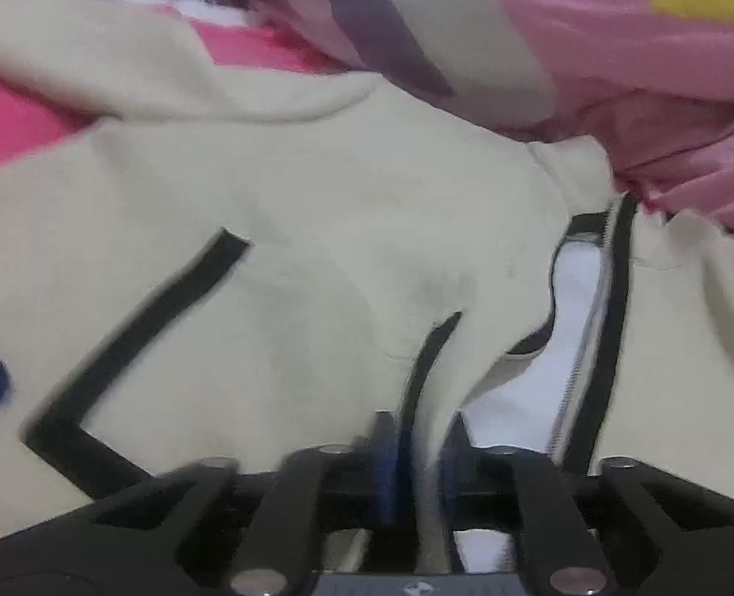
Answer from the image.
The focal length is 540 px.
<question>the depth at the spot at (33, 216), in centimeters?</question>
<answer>18.0</answer>
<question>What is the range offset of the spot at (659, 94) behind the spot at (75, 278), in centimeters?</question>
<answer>23.5</answer>
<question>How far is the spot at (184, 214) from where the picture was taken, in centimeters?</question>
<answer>21.3</answer>
